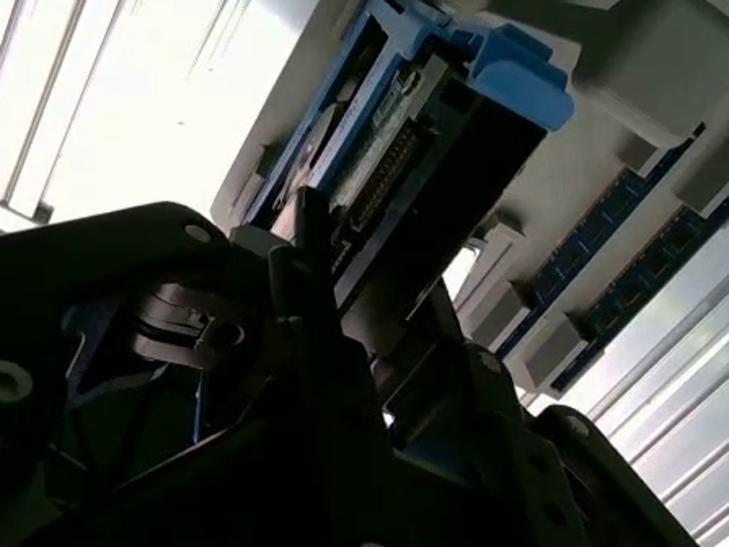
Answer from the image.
Q1. Taking 0.2 meters as the threshold, is the spot at [667, 505] beyond it from the camera?
A1. yes

Q2. Please tell me the depth of the spot at [635, 242] as seen from the camera. (in meters)
A2. 0.325

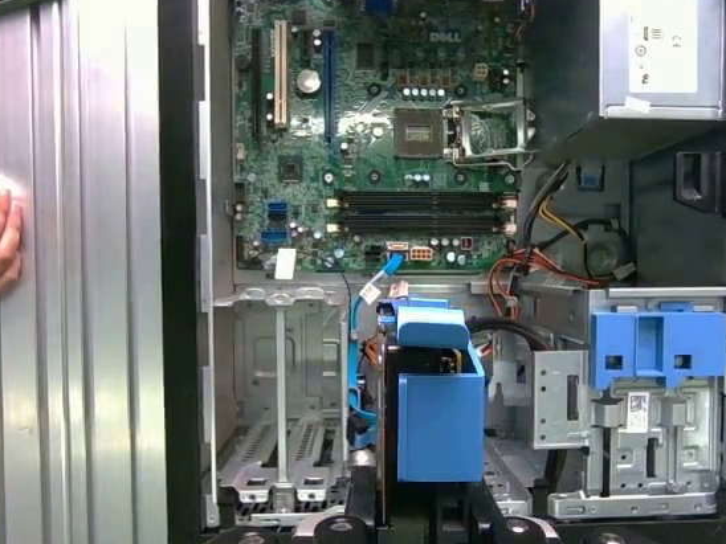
Q3. Taking 0.19 meters as the threshold, is the spot at [669, 364] beyond it from the camera?
A3. yes

Q4. Please tell me the depth of the spot at [347, 84] as seen from the camera. (in meters)
A4. 0.451

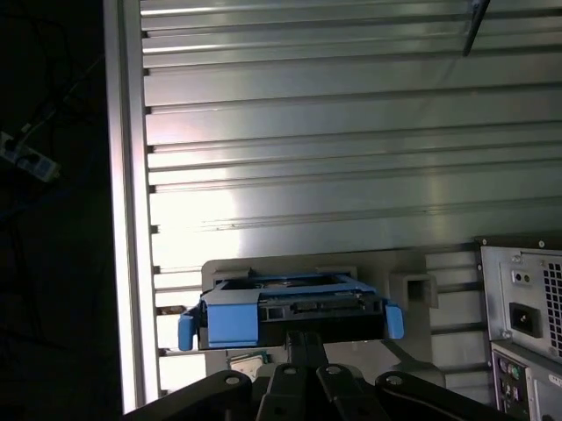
Q5. Taking 0.5 meters as the threshold, is the spot at [125, 384] beyond it from the camera?
A5. no

Q6. Please tell me the depth of the spot at [485, 250] as seen from the camera. (in meters)
A6. 0.335

